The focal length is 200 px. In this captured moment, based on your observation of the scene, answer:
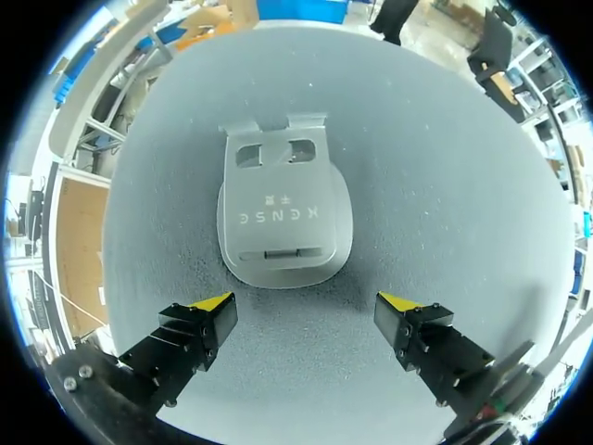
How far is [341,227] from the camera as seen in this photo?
0.391ft

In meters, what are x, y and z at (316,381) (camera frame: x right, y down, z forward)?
(0.008, 0.115, 0.115)

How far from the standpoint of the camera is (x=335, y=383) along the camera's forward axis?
115 mm

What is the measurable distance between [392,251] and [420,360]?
0.252ft

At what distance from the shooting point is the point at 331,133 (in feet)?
0.40

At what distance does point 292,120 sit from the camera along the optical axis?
0.09 m

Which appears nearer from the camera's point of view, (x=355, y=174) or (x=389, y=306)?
(x=389, y=306)

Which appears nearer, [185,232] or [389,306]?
[389,306]

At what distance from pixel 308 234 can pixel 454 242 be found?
0.12 meters

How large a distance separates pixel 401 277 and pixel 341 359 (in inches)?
2.83

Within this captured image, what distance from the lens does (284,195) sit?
0.10 metres

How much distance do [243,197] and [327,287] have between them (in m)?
0.07

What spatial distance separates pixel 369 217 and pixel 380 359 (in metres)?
0.11

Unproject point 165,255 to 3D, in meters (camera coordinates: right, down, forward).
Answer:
(-0.104, 0.019, 0.117)

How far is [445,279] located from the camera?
0.12 m

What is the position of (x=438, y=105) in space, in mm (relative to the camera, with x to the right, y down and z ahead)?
(126, -118, 124)

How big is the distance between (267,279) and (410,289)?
0.10 metres

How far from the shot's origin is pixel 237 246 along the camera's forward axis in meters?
0.10

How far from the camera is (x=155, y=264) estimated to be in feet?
0.38

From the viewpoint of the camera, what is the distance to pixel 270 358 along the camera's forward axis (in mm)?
115
